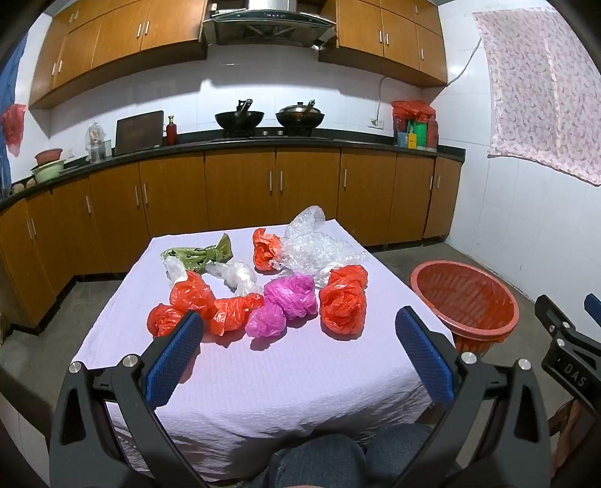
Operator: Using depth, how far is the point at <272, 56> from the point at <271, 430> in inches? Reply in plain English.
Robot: Roughly 80.5in.
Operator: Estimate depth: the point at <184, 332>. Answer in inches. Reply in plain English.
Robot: Close to 3.3in.
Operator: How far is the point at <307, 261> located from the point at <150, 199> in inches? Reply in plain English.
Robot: Approximately 43.8in.
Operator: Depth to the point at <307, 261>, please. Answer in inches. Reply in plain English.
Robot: 15.9in, roughly.
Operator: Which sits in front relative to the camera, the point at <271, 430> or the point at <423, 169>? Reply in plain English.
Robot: The nearer one is the point at <271, 430>.
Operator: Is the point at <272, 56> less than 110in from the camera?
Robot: Yep.
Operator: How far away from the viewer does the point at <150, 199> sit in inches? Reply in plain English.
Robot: It's roughly 42.3in from the lens.
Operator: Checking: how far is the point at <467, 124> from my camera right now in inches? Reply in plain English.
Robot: I'd estimate 53.6in.
